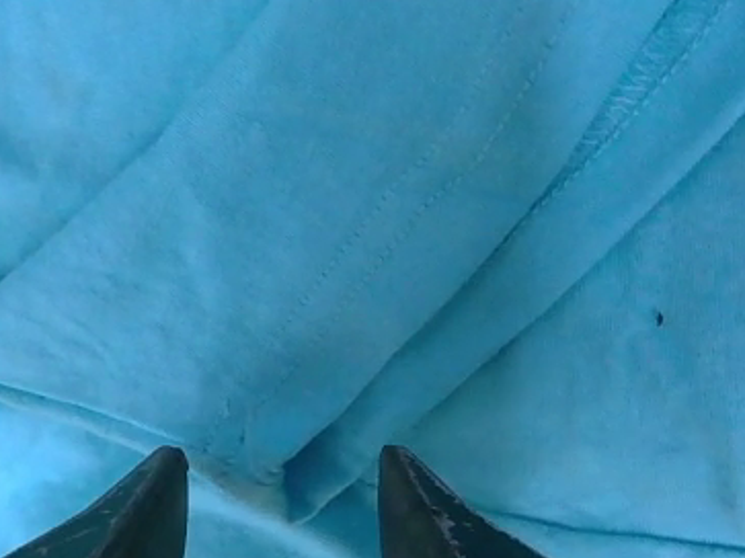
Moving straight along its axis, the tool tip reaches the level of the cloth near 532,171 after 1.1 inches.
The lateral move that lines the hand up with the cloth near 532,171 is 1.7 inches to the right.
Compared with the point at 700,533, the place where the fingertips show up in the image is higher.
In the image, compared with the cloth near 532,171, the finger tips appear lower.
